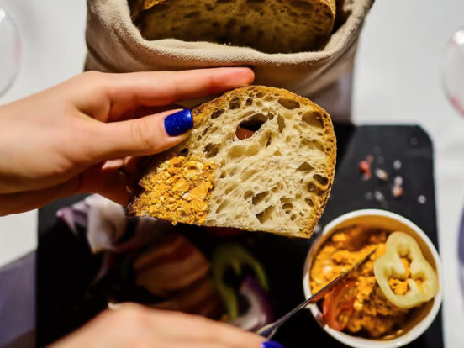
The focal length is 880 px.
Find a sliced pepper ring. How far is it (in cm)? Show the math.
Position in the image: (398, 270)
Edge pixels: (389, 235), (419, 303)
Apparent size = sqrt((419 - 389)^2 + (303 - 235)^2) = 74 px
Real size: about 4.5 cm
Depth = focal length * real size / apparent size = 880 * 4.5 / 74 = 53.5 cm
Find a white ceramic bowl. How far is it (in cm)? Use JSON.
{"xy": [388, 226], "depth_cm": 55.1}
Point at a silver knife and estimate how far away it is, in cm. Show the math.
Position in the image: (311, 299)
Edge pixels: (261, 335), (375, 250)
Apparent size = sqrt((375 - 261)^2 + (335 - 250)^2) = 142 px
Real size: about 9.1 cm
Depth = focal length * real size / apparent size = 880 * 9.1 / 142 = 56.4 cm
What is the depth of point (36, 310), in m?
0.590
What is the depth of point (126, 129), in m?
0.507
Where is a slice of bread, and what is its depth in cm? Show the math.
Position in the image: (245, 165)
Edge pixels: (128, 207), (334, 141)
Apparent size = sqrt((334 - 128)^2 + (207 - 141)^2) = 216 px
Real size: about 12.9 cm
Depth = focal length * real size / apparent size = 880 * 12.9 / 216 = 52.6 cm
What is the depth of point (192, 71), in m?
0.521
